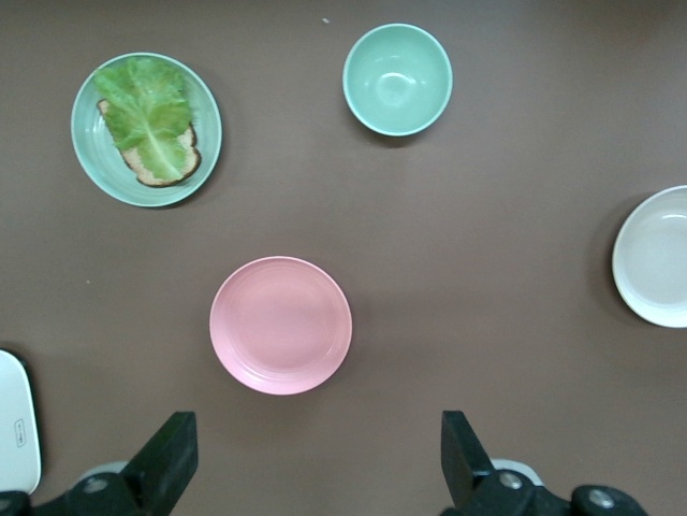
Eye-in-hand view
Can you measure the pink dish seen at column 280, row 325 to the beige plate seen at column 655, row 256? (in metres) Approximately 0.536 metres.
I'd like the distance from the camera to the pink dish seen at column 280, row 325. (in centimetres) Roughly 60.3 centimetres from the viewpoint.
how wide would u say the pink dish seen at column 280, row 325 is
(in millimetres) Approximately 199 millimetres.
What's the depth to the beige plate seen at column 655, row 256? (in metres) Estimated at 0.574 metres.
